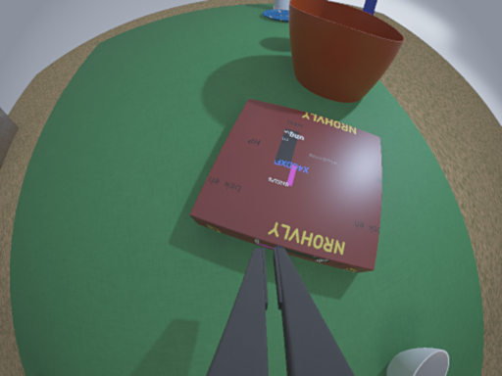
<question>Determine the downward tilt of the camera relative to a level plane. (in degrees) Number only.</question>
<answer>64</answer>
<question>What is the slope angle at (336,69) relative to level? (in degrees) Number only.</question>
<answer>80</answer>
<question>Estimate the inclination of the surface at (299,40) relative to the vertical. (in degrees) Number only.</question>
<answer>8</answer>
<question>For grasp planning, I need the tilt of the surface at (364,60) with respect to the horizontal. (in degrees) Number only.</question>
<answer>83</answer>
